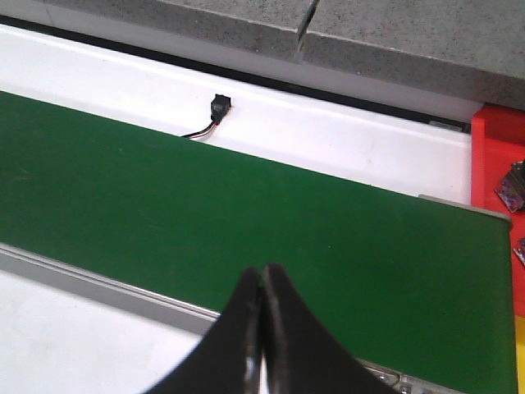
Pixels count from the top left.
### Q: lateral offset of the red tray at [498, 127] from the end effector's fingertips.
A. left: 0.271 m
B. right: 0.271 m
B

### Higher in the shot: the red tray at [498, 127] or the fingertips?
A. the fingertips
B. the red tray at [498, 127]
B

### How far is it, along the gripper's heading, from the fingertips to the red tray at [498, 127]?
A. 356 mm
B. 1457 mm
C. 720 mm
A

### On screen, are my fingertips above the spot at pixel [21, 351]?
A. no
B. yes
B

